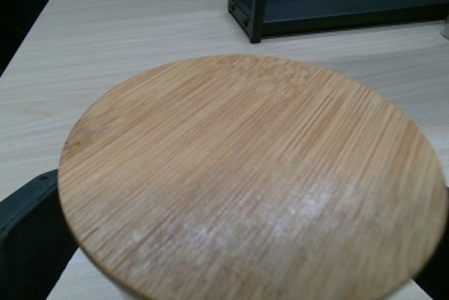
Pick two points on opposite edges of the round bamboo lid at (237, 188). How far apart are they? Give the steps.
Actual span ≈ 5.9 cm
Edge pixels: (59, 188), (445, 188)
Span in pixels = 445 - 59 = 386 px
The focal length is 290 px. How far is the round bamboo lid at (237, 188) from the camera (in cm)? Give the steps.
Distance = focal length × actual span / span in pixels = 290 × 5.9 / 386 = 4.4 cm
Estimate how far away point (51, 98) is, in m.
0.238
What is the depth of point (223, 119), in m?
0.061
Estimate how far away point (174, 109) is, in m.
0.063
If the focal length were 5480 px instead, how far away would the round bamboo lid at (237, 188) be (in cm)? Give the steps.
Distance = focal length × actual span / span in pixels = 5480 × 5.9 / 386 = 83.8 cm
